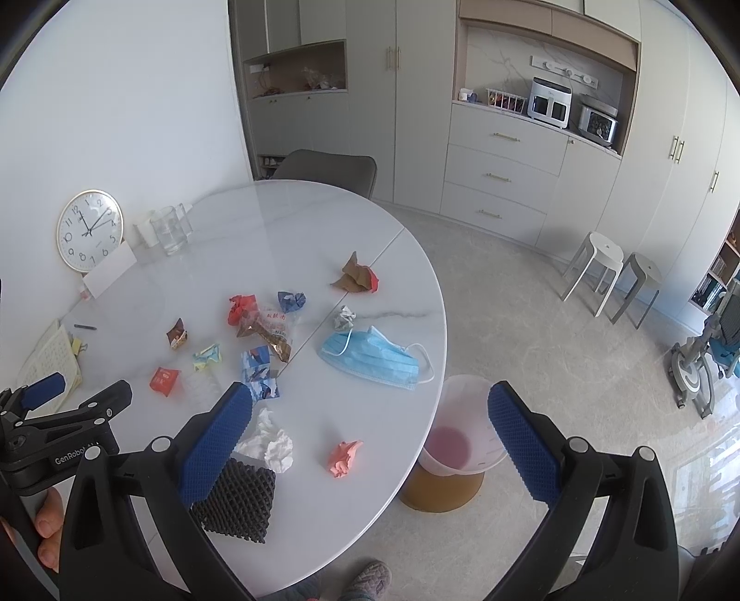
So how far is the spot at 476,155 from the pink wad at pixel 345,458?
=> Roughly 1919 mm
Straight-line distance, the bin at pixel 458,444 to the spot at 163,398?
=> Roughly 773 mm
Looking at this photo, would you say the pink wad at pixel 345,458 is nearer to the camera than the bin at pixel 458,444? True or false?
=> True
